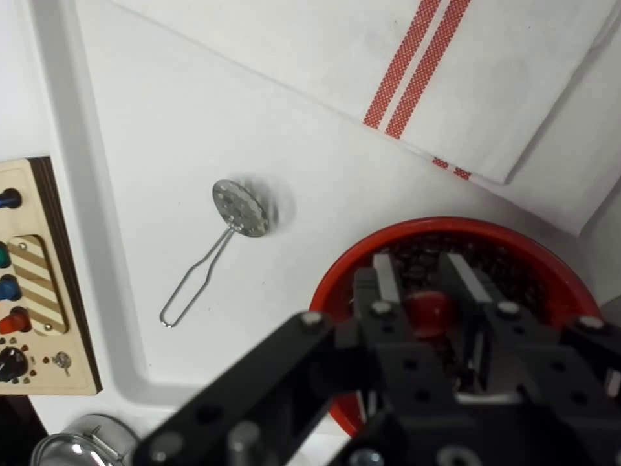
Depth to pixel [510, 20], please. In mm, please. 250mm
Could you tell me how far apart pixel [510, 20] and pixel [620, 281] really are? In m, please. 0.16m
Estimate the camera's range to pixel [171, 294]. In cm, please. 38cm
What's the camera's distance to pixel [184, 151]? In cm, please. 34cm
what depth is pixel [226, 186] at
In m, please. 0.32m
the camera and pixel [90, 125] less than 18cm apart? No
